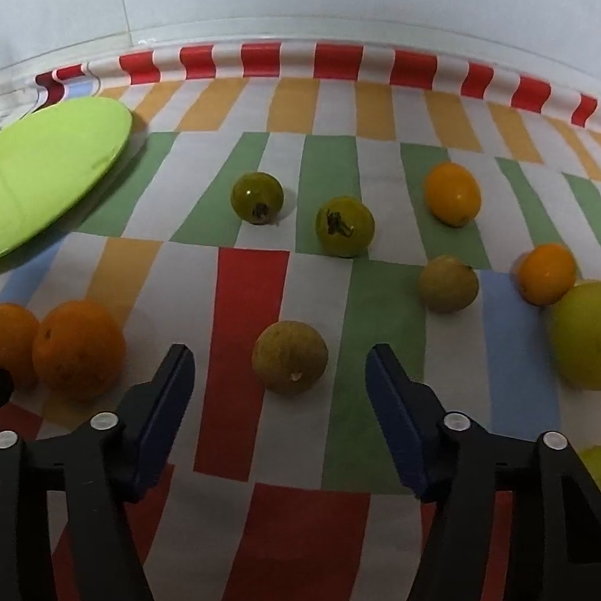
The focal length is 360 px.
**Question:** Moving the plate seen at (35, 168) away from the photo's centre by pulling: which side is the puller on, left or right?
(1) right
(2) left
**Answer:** 2

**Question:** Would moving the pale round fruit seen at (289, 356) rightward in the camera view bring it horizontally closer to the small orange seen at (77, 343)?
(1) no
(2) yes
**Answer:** 1

